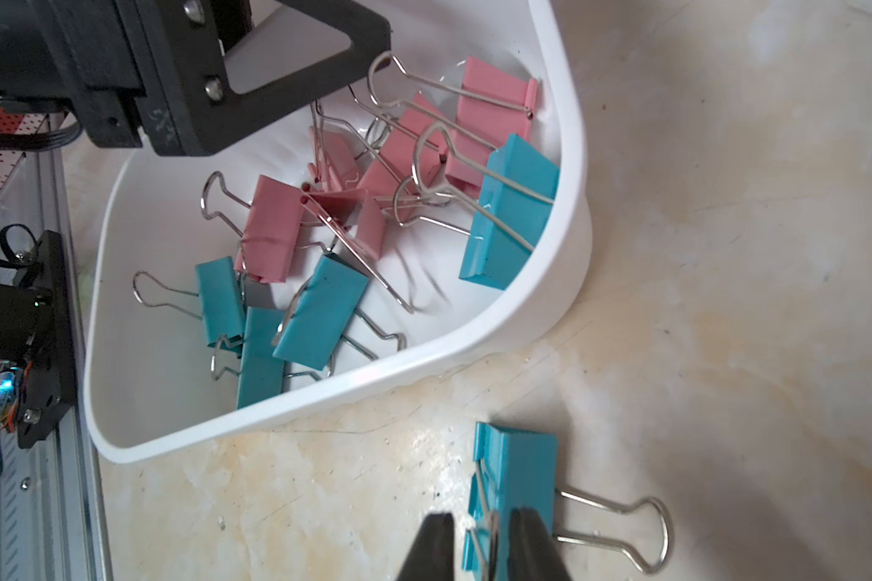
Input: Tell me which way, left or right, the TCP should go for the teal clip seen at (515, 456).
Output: Right
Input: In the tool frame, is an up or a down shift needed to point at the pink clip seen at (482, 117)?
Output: Up
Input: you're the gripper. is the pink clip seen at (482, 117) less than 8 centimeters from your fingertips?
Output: No
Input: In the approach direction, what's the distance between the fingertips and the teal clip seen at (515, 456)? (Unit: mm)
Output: 39 millimeters
